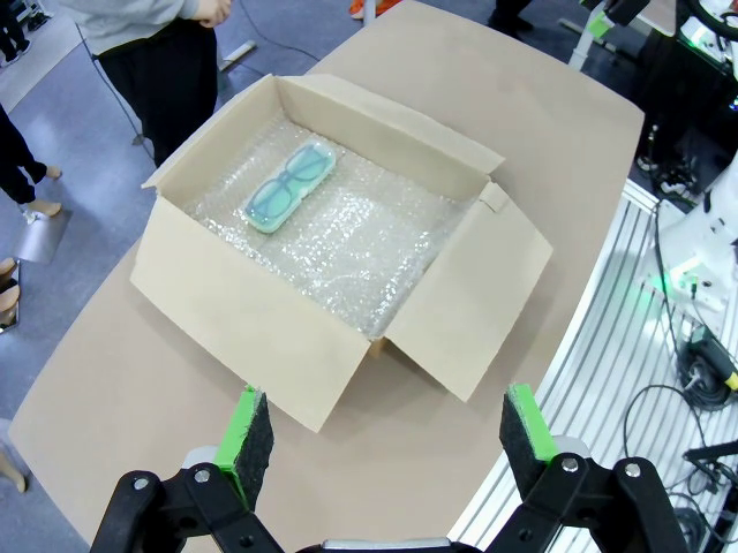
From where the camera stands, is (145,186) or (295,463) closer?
(295,463)

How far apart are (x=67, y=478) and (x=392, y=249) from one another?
57.6 cm

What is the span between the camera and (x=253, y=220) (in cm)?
55.6

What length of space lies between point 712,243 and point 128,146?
93.09 inches

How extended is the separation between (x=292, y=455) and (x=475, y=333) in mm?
260

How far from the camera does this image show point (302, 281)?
53.9cm

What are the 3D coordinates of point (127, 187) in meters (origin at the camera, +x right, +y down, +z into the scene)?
(-1.166, -0.464, 1.753)

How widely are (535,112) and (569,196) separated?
18.7 centimetres

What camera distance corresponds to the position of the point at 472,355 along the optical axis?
45.4 cm

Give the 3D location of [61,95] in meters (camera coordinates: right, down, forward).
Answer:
(-2.091, -1.281, 2.085)

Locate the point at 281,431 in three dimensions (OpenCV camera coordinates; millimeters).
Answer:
(-106, 180, 479)

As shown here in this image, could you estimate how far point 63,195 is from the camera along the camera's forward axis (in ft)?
5.758

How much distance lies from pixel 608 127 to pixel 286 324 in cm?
68.5

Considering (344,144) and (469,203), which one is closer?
(469,203)

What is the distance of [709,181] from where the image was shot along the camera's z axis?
5.583 ft

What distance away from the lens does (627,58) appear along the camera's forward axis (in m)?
2.134

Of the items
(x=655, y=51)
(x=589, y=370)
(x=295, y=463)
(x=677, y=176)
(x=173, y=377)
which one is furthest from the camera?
(x=677, y=176)

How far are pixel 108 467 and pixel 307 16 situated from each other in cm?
259.3

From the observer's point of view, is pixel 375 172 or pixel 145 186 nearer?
pixel 145 186

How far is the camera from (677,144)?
5.360 ft

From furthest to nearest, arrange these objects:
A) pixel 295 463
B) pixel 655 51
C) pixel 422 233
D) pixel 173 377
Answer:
pixel 655 51
pixel 422 233
pixel 173 377
pixel 295 463

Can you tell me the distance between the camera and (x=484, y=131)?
0.655 metres

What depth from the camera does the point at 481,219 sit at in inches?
18.89
